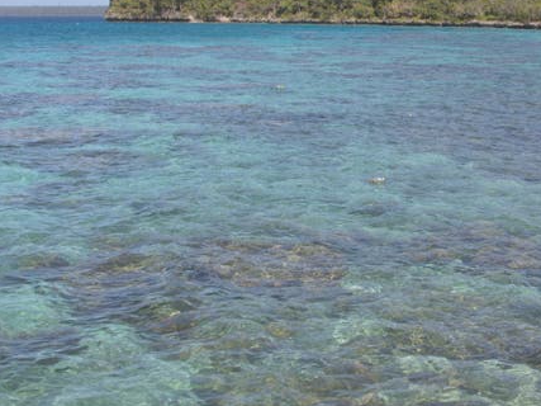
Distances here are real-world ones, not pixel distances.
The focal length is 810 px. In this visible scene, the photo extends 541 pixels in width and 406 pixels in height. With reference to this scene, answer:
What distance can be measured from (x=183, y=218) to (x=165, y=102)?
20443mm

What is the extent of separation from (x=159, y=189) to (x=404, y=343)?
910 cm

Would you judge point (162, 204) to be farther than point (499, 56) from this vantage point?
No

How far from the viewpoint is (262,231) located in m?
14.0

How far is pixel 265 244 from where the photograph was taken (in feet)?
43.4

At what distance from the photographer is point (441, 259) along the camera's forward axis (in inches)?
488

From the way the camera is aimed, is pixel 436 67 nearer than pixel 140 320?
No

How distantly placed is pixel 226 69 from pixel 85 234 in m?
41.4

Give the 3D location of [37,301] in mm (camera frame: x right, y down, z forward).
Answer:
(-2995, 1260, 10867)

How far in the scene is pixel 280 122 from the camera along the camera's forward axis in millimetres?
27919

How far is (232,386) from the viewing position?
335 inches

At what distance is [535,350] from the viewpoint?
915cm

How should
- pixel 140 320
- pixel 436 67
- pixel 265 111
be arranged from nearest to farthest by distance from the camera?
pixel 140 320, pixel 265 111, pixel 436 67

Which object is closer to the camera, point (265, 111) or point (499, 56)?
point (265, 111)

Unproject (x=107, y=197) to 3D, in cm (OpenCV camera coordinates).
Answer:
(-325, -13, 1661)

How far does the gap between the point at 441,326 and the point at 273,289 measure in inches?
97.3

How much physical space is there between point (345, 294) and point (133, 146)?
1322cm

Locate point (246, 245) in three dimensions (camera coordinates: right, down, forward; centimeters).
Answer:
(-37, 67, 1315)

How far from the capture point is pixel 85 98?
35.6m

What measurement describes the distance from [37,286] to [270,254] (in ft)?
11.2

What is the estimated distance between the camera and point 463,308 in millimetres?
10389

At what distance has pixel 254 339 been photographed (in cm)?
957

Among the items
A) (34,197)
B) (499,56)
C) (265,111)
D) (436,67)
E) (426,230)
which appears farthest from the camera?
(499,56)
